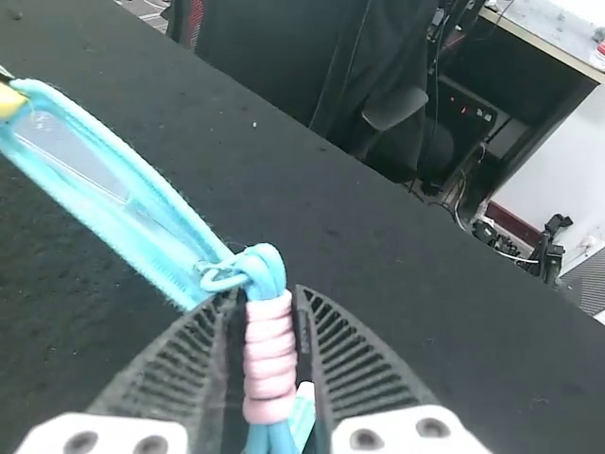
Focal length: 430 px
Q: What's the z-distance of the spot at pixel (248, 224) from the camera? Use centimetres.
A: around 38.8 centimetres
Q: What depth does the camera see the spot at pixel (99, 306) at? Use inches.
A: around 11.9 inches
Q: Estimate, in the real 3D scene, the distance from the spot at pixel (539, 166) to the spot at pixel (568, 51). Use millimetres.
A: around 450 millimetres
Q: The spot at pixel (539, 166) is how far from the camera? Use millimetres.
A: around 1434 millimetres
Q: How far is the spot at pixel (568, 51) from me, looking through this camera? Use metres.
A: around 1.078 metres
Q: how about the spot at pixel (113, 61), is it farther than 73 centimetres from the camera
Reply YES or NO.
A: NO
